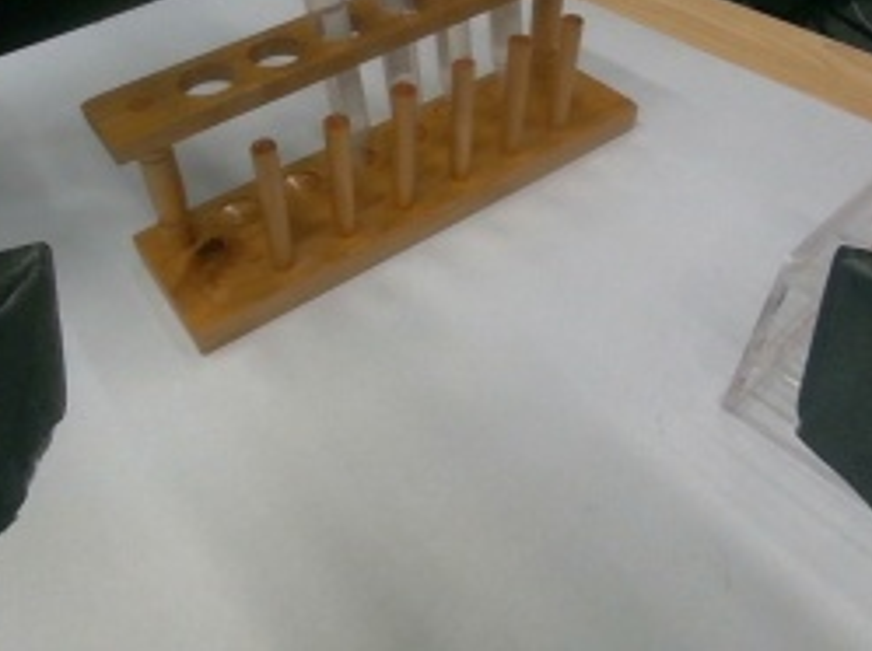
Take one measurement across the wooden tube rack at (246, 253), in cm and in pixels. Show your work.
Real size ≈ 19.4 cm
Edge pixels: (158, 221), (576, 51)
Size in pixels = sqrt((576 - 158)^2 + (221 - 51)^2) = 451 px
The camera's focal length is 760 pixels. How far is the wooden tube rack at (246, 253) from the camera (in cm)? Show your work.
Distance = focal length * real size / size in pixels = 760 * 19.4 / 451 = 32.7 cm
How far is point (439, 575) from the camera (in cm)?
23.0
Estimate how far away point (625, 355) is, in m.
0.284
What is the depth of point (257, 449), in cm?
26.7
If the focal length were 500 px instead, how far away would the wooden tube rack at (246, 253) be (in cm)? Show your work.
Distance = focal length * real size / size in pixels = 500 * 19.4 / 451 = 21.5 cm
